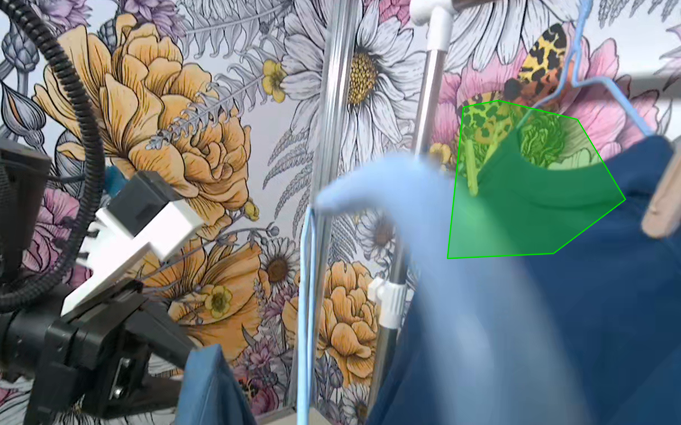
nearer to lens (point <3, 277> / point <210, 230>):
point <3, 277>
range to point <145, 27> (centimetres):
55.8
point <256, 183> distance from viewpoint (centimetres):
72.3
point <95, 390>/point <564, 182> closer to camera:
point <95, 390>
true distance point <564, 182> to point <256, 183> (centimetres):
55.6
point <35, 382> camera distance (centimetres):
18.4
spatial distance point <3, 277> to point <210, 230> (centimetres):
47.0
